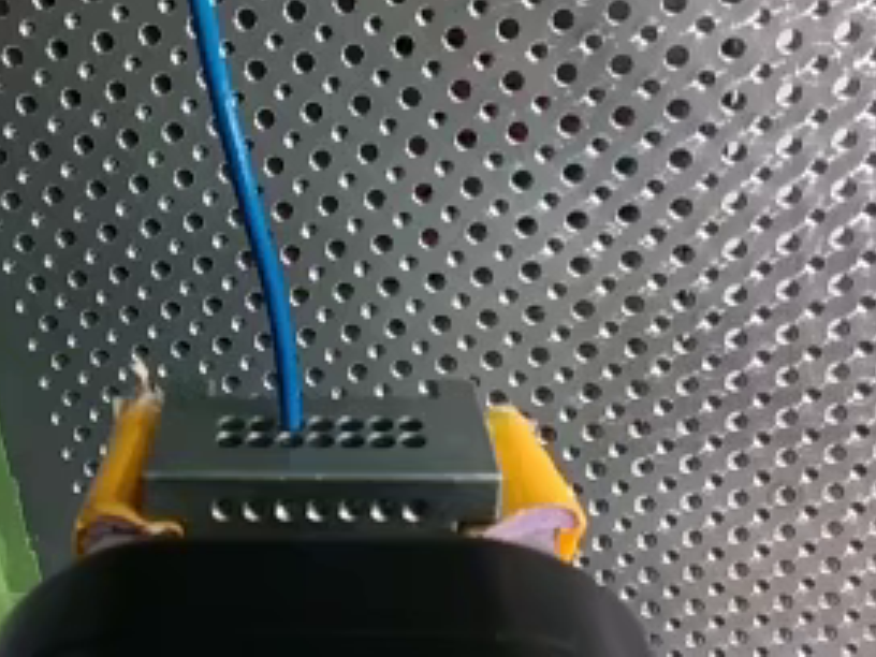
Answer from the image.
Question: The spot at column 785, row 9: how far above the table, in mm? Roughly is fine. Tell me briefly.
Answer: It's 0mm up.

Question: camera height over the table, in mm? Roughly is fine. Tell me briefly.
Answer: The camera is at 388mm.

